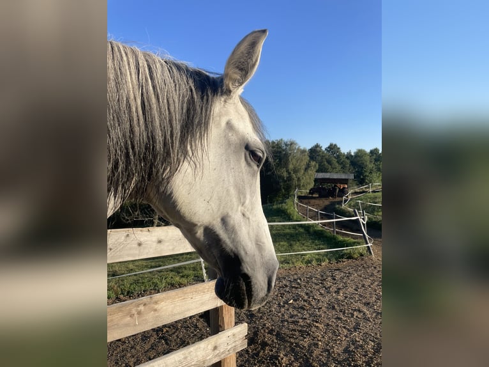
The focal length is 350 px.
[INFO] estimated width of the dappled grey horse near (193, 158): 50.1cm.
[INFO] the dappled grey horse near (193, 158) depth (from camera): 102.0cm.
